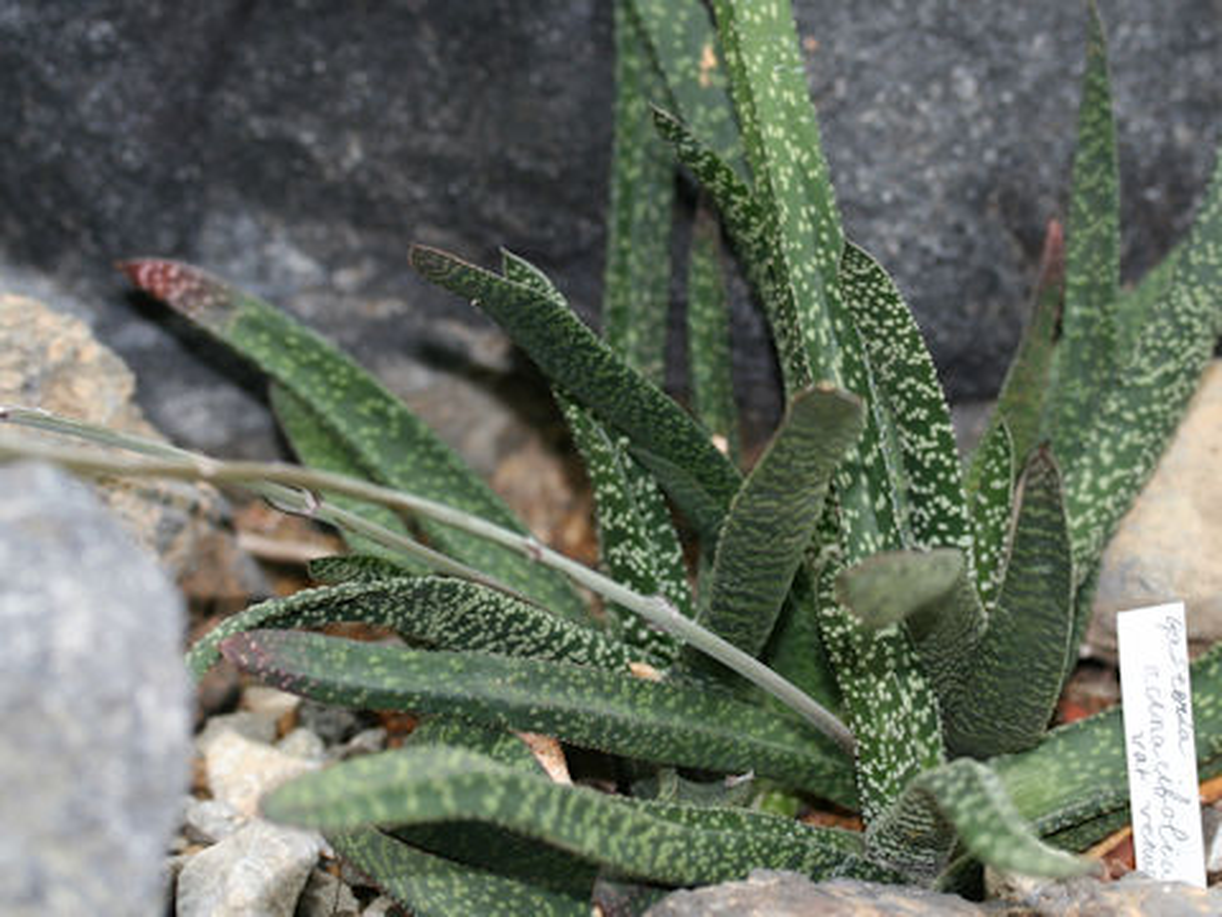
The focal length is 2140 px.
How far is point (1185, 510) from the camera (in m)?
0.59
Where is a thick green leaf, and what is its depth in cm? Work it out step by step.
Pixel: (553, 704)
Edges: (222, 648), (843, 760)
Size in the image = sqrt((843 - 222)^2 + (760 - 648)^2) = 631 px
True size ≈ 14.3 cm
Distance = focal length * true size / size in the image = 2140 * 14.3 / 631 = 48.5 cm
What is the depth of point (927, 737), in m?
0.50
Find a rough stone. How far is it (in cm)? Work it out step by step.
Pixel: (248, 770)
Edges: (207, 770), (316, 767)
Size in the image = sqrt((316 - 207)^2 + (770 - 767)^2) = 109 px
True size ≈ 2.9 cm
Distance = focal length * true size / size in the image = 2140 * 2.9 / 109 = 56.9 cm
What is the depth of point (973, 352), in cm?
62.3
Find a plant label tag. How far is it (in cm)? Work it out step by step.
Pixel: (1162, 742)
Edges: (1149, 610), (1172, 880)
Size in the image = sqrt((1172 - 1149)^2 + (880 - 610)^2) = 271 px
True size ≈ 6.3 cm
Distance = focal length * true size / size in the image = 2140 * 6.3 / 271 = 49.7 cm
